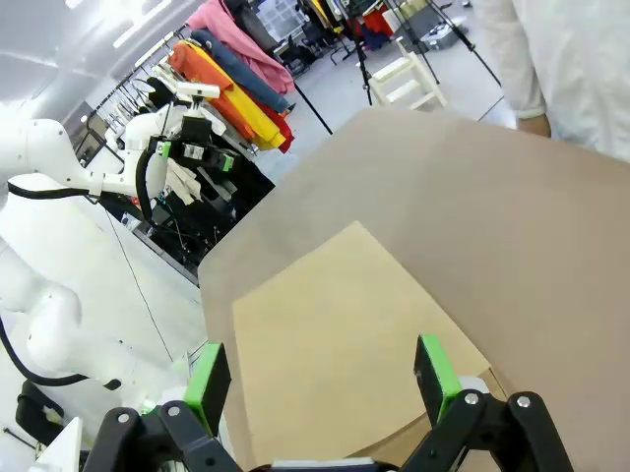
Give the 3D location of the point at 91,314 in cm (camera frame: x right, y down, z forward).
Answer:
(-106.5, 33.9, 143.7)

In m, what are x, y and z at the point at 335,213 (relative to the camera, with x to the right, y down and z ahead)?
(0.033, -0.049, 0.609)

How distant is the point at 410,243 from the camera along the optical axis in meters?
0.457

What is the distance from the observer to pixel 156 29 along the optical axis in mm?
4565

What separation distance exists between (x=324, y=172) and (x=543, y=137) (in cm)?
44.1

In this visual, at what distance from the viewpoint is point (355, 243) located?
384mm

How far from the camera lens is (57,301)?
0.589m

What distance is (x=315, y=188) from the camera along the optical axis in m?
0.716

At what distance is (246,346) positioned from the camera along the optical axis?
1.189 ft

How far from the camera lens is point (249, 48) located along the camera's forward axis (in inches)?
64.02

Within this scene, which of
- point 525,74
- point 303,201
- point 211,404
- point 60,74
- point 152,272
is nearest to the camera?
point 211,404

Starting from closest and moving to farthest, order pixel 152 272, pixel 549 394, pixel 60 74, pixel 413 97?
pixel 549 394 < pixel 152 272 < pixel 413 97 < pixel 60 74

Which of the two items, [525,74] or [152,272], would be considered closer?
[525,74]

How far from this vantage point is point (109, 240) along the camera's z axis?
1575mm

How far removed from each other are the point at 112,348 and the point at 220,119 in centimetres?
135.8

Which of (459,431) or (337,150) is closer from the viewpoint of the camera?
(459,431)

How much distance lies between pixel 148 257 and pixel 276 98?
1.095 meters

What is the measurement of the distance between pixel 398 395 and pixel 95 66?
5.616 m

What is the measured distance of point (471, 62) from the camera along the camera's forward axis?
2589mm

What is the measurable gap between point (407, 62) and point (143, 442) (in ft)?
8.474

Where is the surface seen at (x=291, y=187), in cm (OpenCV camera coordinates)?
(-5.3, -12.2, 78.0)

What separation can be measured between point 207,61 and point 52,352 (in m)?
1.421

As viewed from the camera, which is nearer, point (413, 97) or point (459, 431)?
point (459, 431)
